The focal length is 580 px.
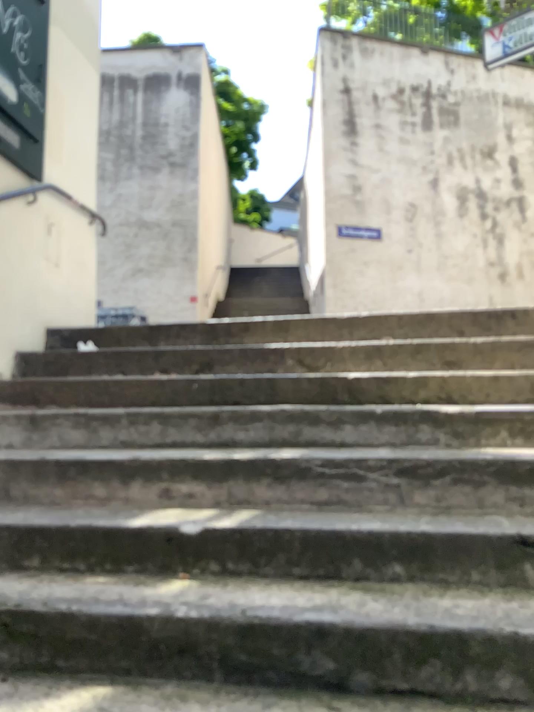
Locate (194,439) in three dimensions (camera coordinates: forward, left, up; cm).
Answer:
(229, 29, -34)

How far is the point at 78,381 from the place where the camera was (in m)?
2.97

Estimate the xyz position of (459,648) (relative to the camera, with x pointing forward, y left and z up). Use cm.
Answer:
(131, -43, -66)

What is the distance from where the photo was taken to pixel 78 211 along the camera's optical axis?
3.95 m

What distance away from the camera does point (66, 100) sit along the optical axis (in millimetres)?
3885

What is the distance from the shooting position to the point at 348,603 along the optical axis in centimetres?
145

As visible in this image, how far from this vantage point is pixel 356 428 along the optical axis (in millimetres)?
2271

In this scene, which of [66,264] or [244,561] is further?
[66,264]

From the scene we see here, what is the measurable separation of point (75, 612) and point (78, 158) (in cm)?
328

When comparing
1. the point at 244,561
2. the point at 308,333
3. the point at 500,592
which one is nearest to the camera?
the point at 500,592

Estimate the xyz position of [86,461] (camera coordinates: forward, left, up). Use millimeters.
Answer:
(2160, 676, -400)

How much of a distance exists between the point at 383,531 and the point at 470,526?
0.84ft

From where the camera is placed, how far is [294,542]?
1.70m

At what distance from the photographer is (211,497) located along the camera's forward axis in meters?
2.00

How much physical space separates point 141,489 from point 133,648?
2.20ft

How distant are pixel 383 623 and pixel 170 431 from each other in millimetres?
1260

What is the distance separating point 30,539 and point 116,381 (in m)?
1.16

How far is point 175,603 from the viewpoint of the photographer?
148cm

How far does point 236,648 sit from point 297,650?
0.49 ft

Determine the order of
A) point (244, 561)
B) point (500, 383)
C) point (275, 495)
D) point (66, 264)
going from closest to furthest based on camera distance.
point (244, 561), point (275, 495), point (500, 383), point (66, 264)

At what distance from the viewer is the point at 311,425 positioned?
2.32 m

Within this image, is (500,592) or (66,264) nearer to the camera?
(500,592)
